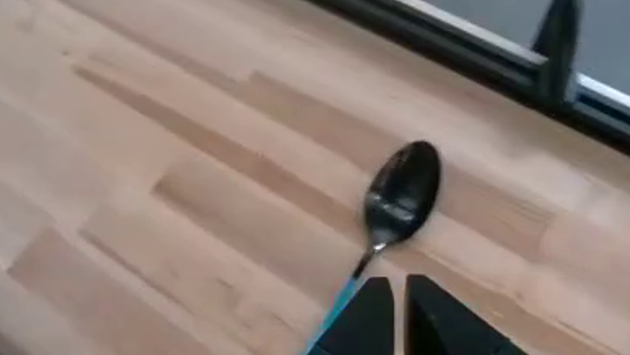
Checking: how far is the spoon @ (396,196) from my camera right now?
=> about 31.8 cm
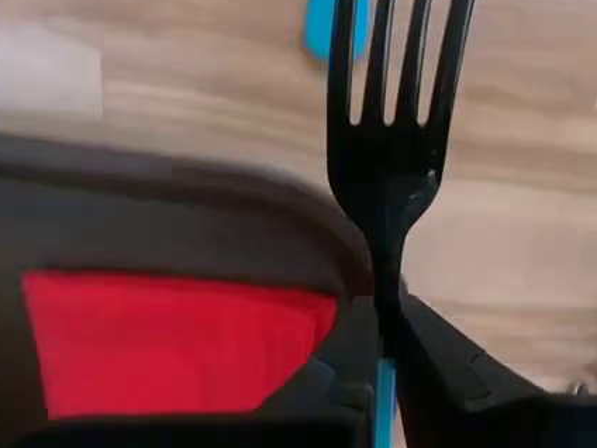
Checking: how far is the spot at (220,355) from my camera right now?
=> about 19.0 cm
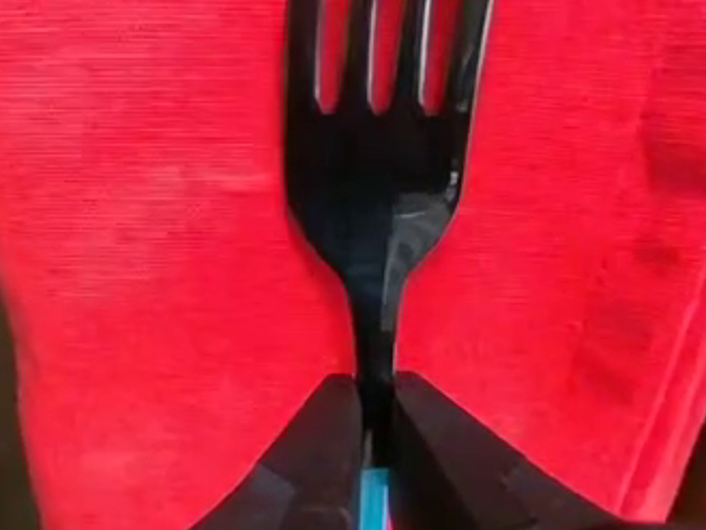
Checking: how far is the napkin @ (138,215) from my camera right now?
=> about 10.2 cm
